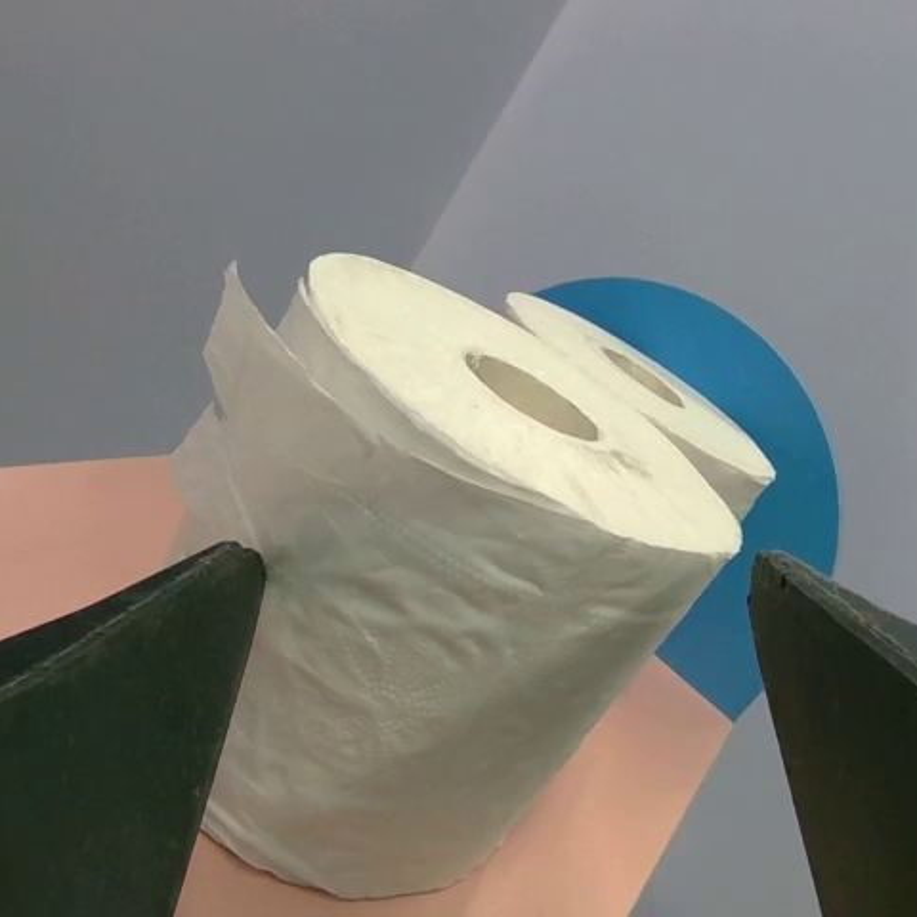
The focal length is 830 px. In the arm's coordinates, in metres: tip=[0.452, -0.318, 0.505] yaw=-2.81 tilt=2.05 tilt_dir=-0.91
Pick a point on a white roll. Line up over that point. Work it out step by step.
White roll: at (490, 530)
Spot straight below the gripper: (500, 562)
Gap right in the image ≈ -0.008 m
Gap up in the image ≈ -0.017 m, after correcting for the viewing angle (in raw pixels, the point is above the landing spot)
Image right, in the arm's axes = (cos(yaw), sin(yaw)) = (cos(-2.81), sin(-2.81)) = (-0.946, -0.326)
Image up, in the arm's axes = (-sin(yaw), cos(yaw)) = (0.326, -0.946)
Move = gap right * image right + gap up * image up = -0.008 * (-0.946, -0.326) + (-0.017) * (0.326, -0.946) = (0.002, 0.019) m
New position = tip + move = (0.452, -0.318) + (0.002, 0.019) = (0.454, -0.299) m
Distance to move = sqrt(0.002^2 + 0.019^2) = 0.019 m
Lined up already (within 0.02 m)? 0.019 < 0.02, so yes
